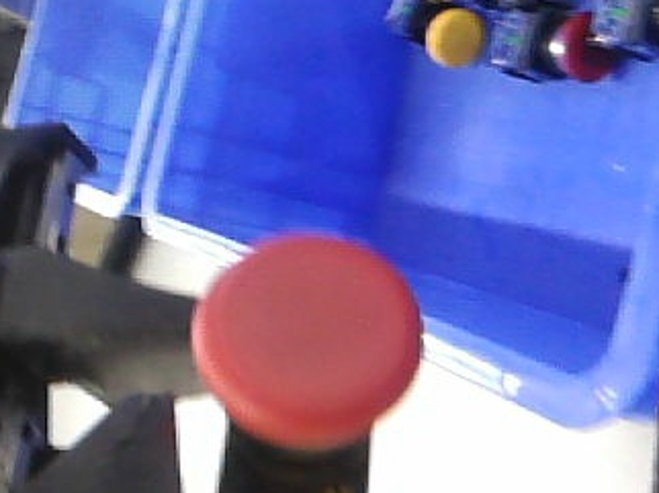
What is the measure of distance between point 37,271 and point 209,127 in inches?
16.84

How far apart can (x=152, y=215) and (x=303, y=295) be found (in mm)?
485

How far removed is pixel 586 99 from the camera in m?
0.544

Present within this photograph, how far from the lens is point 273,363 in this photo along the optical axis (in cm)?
15.3

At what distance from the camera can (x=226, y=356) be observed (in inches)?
6.07

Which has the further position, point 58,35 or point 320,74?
point 58,35

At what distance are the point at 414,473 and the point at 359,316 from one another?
0.450m

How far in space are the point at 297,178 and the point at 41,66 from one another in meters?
0.413

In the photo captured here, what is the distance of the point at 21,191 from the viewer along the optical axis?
0.250m

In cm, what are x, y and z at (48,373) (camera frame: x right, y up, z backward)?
(-6.2, -2.8, -23.2)

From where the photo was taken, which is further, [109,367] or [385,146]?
[385,146]

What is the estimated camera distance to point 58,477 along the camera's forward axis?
0.096m

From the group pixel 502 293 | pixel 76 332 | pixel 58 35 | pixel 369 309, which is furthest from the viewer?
pixel 58 35

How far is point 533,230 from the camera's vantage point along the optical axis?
55.6cm

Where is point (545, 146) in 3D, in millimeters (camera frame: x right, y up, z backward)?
(124, 57, -564)

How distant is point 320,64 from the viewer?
0.678 meters

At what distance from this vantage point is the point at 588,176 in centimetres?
52.6

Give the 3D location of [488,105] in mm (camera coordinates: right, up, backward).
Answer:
(100, 89, -621)

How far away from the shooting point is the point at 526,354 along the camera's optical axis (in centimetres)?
32.2

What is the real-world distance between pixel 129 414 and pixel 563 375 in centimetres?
21.5

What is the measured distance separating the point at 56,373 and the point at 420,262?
1.410 ft

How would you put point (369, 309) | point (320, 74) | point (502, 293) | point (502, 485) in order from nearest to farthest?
point (369, 309)
point (502, 485)
point (502, 293)
point (320, 74)

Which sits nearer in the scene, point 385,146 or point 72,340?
point 72,340
